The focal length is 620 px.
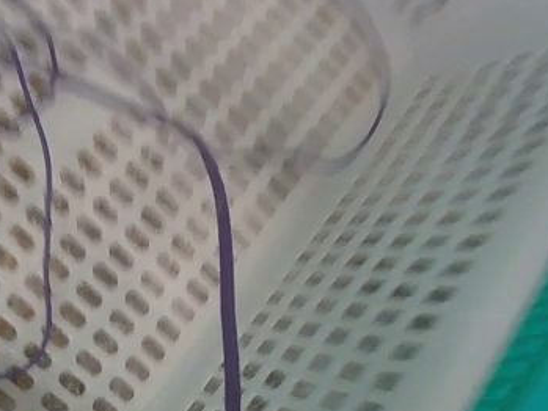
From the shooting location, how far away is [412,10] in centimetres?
29.5

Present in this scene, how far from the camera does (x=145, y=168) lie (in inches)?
9.41

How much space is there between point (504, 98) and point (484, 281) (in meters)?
0.09

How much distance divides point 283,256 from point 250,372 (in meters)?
0.06

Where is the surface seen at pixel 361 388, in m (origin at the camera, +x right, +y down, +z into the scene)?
(0.025, 0.052, 0.173)

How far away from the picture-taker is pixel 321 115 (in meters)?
0.28

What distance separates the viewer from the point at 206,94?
0.26 metres

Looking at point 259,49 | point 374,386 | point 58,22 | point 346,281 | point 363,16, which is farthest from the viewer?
point 363,16

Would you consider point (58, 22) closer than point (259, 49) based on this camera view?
Yes

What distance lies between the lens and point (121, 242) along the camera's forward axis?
229mm

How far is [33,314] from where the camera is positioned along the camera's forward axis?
0.21m

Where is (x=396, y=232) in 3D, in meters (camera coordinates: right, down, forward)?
(0.042, 0.010, 0.219)

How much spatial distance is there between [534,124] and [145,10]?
153 millimetres

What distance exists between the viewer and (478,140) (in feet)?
0.76

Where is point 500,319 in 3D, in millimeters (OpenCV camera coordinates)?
(61, 31, 168)

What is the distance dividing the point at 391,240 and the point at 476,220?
3.1 cm

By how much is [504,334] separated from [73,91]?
0.17 m

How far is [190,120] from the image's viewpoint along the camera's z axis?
0.25 m

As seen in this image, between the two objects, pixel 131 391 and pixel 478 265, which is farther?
pixel 131 391

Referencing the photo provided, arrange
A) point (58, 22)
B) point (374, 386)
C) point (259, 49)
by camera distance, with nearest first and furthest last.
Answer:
point (374, 386) → point (58, 22) → point (259, 49)

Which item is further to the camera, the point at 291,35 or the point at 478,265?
the point at 291,35

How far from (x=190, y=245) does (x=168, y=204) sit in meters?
0.02

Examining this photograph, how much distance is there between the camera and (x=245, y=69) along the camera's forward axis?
26.8 cm
